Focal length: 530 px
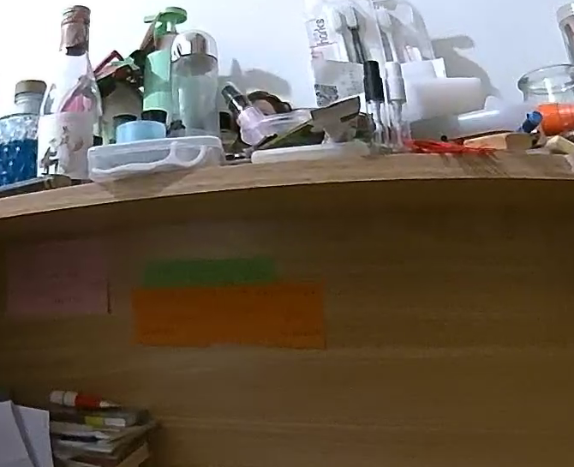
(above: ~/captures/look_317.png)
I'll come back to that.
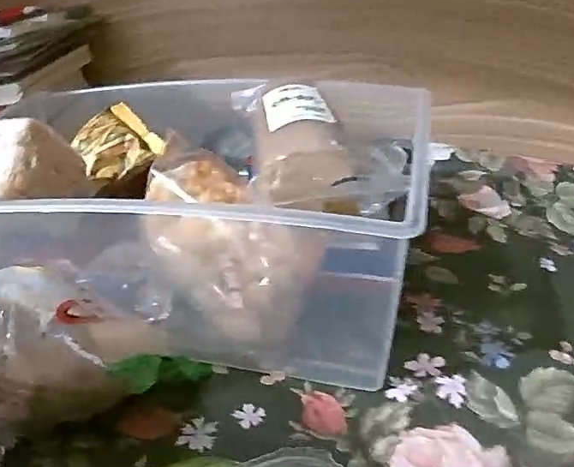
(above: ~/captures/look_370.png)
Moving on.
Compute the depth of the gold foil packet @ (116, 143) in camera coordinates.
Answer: Roughly 26.0 cm.
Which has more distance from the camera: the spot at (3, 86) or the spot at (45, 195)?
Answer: The farther one is the spot at (3, 86).
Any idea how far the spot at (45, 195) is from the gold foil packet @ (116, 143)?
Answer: About 7.0 cm.
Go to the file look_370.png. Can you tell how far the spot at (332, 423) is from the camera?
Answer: Around 17.2 cm.
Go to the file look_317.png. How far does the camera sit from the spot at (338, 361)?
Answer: Maybe 50.9 cm.
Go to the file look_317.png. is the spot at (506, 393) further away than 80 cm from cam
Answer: No.
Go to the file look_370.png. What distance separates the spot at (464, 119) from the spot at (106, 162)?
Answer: Roughly 25.2 cm in a straight line.
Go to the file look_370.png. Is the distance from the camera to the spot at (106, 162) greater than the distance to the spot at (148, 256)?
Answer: Yes.
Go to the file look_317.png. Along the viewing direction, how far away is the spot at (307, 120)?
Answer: I'd estimate 32.7 cm.
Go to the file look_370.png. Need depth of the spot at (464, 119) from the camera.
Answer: Its depth is about 37.1 cm.
